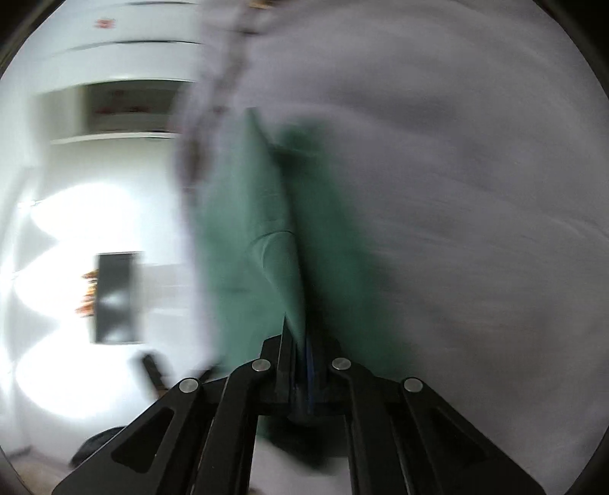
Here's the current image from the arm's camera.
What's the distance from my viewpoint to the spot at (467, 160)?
2.7 in
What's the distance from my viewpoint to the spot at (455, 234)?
3.0 in
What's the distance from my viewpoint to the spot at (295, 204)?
5.4 in
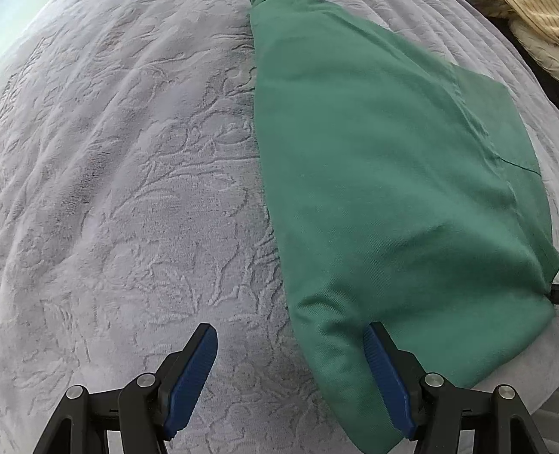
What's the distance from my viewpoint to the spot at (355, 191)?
4.7 in
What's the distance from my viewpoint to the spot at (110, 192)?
5.7 in
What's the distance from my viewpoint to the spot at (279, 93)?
5.6 in
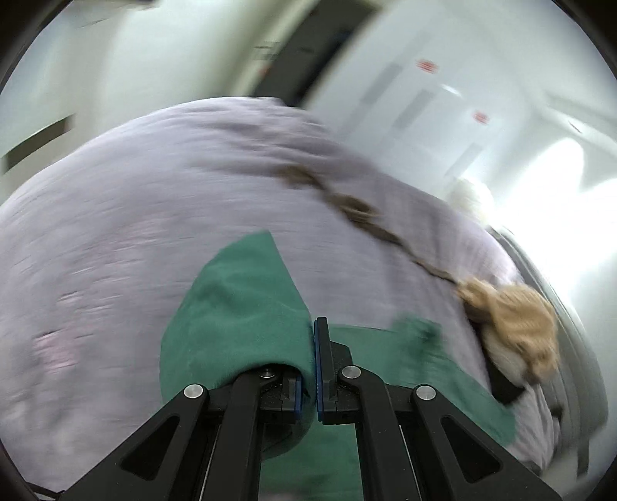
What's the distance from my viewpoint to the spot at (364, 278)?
18.0 in
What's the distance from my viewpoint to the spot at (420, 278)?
25.3 in
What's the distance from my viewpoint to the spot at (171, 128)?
16.2 in
